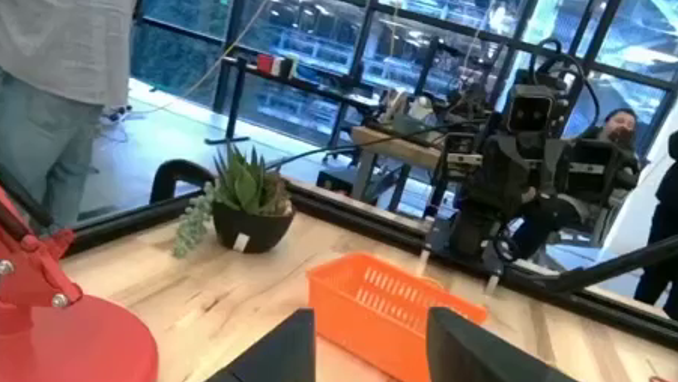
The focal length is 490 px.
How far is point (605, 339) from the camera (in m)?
0.65
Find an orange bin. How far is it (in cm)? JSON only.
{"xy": [361, 325], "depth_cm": 43.2}
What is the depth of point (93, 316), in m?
0.35
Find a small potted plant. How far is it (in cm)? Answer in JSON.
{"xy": [247, 205], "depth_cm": 55.0}
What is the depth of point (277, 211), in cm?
58.0
